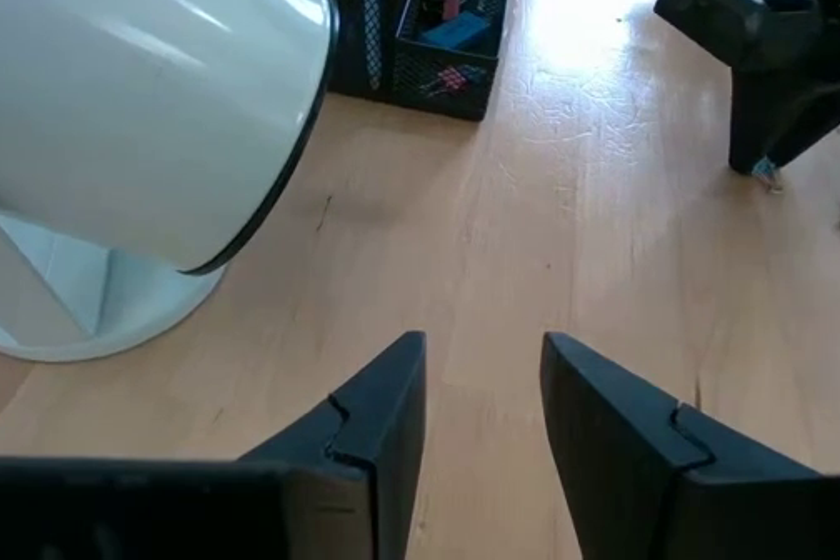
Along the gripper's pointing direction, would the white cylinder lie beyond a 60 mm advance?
No.
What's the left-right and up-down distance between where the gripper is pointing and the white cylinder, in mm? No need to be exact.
81 mm left; 53 mm up.
